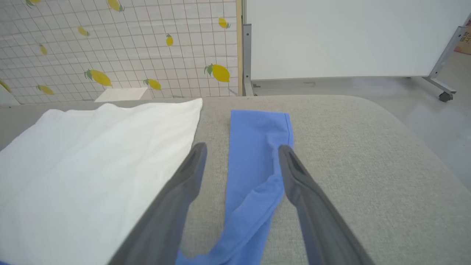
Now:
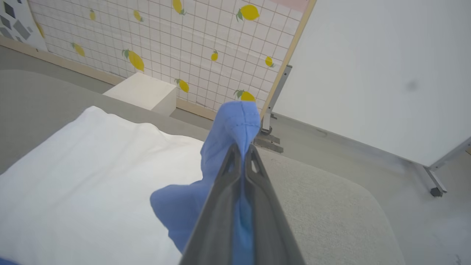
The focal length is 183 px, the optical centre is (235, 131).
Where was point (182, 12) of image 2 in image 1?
[121, 9]
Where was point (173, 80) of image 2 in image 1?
[142, 82]
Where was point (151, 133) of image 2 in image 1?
[110, 110]
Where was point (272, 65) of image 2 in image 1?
[228, 25]
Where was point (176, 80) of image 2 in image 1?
[145, 81]
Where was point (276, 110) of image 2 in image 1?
[254, 76]
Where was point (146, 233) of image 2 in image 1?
[115, 190]
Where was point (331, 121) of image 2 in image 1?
[312, 65]
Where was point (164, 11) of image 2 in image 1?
[104, 15]
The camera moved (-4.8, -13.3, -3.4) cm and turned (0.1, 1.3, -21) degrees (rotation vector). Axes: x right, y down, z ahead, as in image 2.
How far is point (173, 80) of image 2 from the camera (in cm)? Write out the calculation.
In image 1: (142, 82)
Lens distortion: small
With the camera's turn undone = (142, 82) rotated by (-0.1, -1.3, 21) degrees = (161, 51)
Disparity in y = 51 − 80 = -29 px
Pixels from centre = 51 − 131 = -80 px
Depth = (focal length × move down − pixels from centre × move ahead) ÷ disparity = (183 × (-13.3) − (-80) × (-3.4)) ÷ (-29) = (-2433.9 − 272) ÷ (-29) = -2705.9 ÷ (-29) = 93.3 cm
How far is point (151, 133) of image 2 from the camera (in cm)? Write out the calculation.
In image 1: (110, 110)
Lens distortion: small
With the camera's turn undone = (110, 110) rotated by (-0.1, -1.3, 21) degrees = (120, 65)
Disparity in y = 65 − 133 = -68 px
Pixels from centre = 65 − 131 = -66 px
Depth = (focal length × move down − pixels from centre × move ahead) ÷ disparity = (183 × (-13.3) − (-66) × (-3.4)) ÷ (-68) = (-2433.9 − 224.4) ÷ (-68) = -2658.3 ÷ (-68) = 39.1 cm
